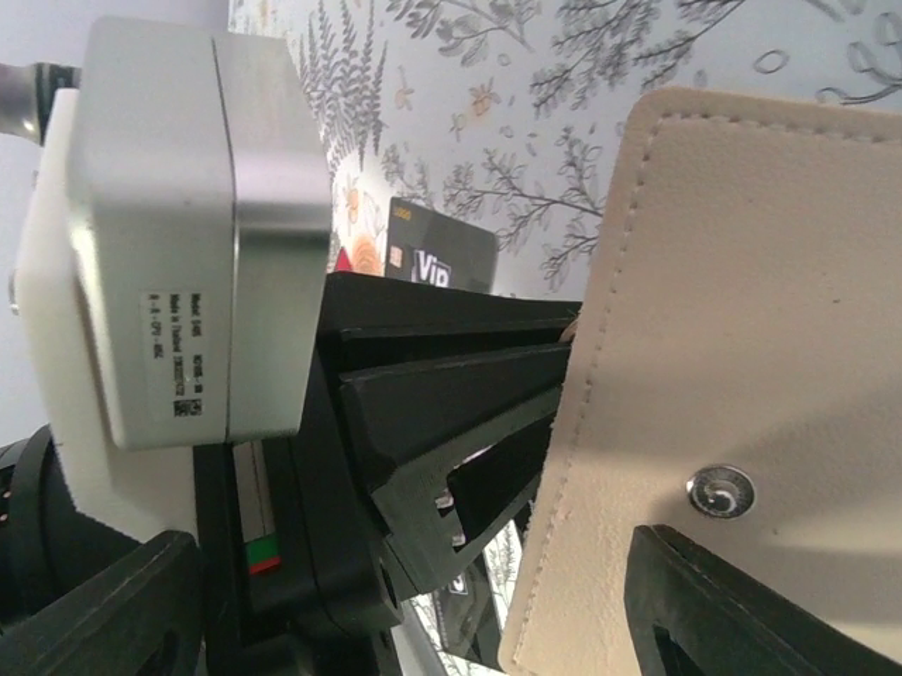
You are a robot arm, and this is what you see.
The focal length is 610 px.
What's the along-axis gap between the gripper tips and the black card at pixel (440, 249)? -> 166mm
